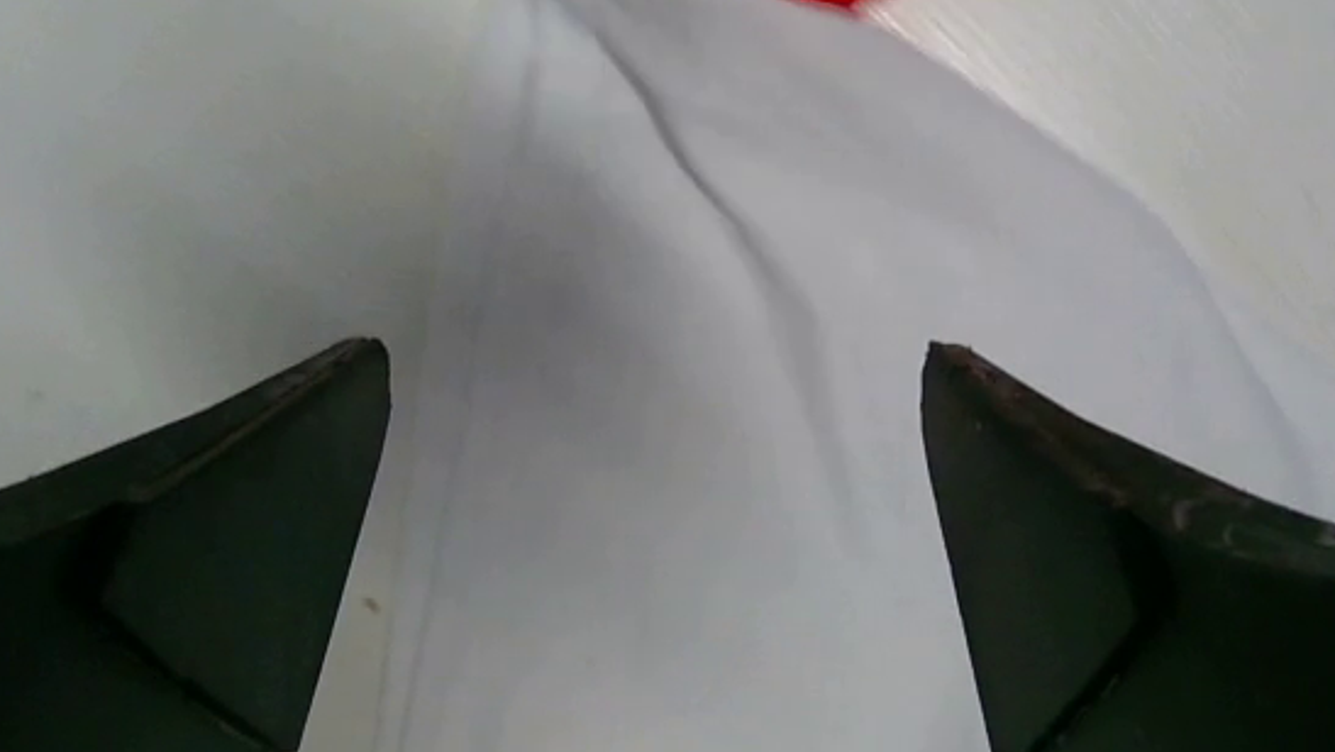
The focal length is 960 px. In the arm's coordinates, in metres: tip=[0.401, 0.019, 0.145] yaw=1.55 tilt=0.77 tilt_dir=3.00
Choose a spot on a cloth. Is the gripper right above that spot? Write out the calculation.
Cloth: at (679, 618)
Spot straight below the gripper: (619, 256)
Gap right in the image: about 0.018 m
Gap up in the image: about -0.117 m
Image right, in the arm's axes = (cos(yaw), sin(yaw)) = (cos(1.55), sin(1.55)) = (0.021, 1.000)
Image up, in the arm's axes = (-sin(yaw), cos(yaw)) = (-1.000, 0.021)
Move = gap right * image right + gap up * image up = 0.018 * (0.021, 1.000) + (-0.117) * (-1.000, 0.021) = (0.117, 0.016) m
New position = tip + move = (0.401, 0.019) + (0.117, 0.016) = (0.518, 0.035) m
Length of the move = sqrt(0.117^2 + 0.016^2) = 0.118 m
Lined up (within 0.02 m)? 0.118 >= 0.02, so no
